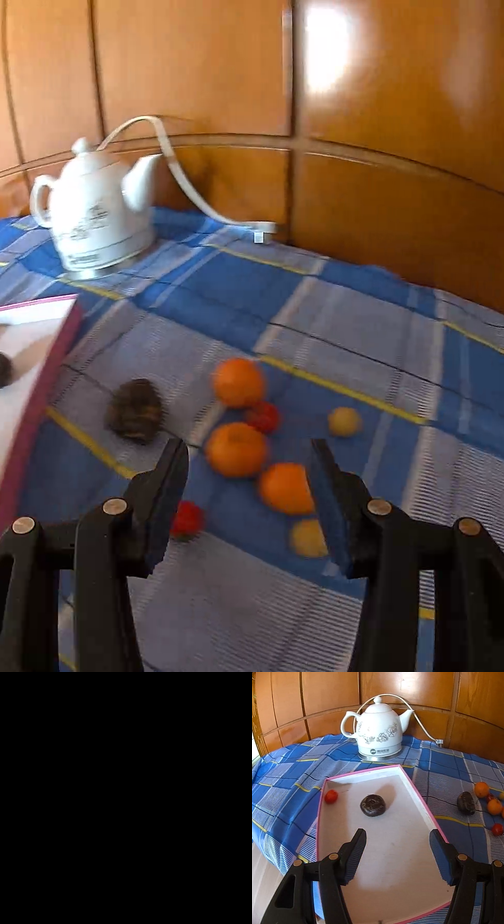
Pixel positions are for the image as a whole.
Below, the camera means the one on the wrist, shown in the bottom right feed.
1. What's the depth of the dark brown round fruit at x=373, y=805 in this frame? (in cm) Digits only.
22.5
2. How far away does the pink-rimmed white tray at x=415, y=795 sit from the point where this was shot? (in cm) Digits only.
24.8
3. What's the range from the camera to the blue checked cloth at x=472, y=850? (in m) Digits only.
0.184
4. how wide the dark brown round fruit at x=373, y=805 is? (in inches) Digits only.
1.8
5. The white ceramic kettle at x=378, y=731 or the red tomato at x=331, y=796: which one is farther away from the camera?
white ceramic kettle
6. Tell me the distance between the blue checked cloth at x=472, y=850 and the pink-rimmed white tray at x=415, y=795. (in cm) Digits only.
14.9
